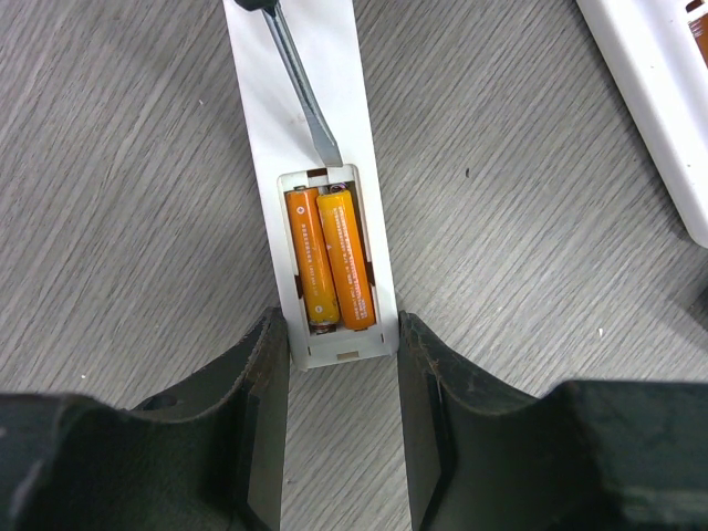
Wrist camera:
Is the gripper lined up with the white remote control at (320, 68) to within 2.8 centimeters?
nope
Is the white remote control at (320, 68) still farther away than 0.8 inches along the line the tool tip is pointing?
yep
